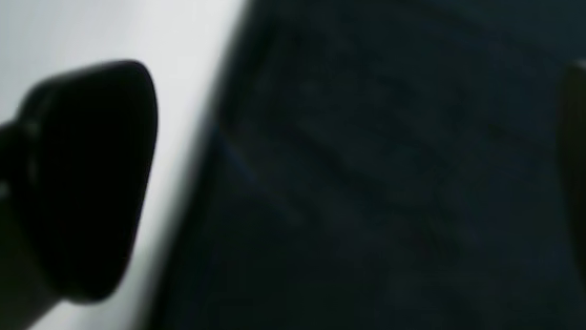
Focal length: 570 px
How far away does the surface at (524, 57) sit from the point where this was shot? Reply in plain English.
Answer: Estimated at 241 mm.
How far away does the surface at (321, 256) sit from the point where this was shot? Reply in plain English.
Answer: Estimated at 212 mm.
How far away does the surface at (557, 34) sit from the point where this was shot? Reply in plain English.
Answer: Estimated at 246 mm.
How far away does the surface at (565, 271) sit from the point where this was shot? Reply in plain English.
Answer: Estimated at 224 mm.
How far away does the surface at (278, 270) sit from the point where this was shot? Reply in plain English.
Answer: Estimated at 208 mm.
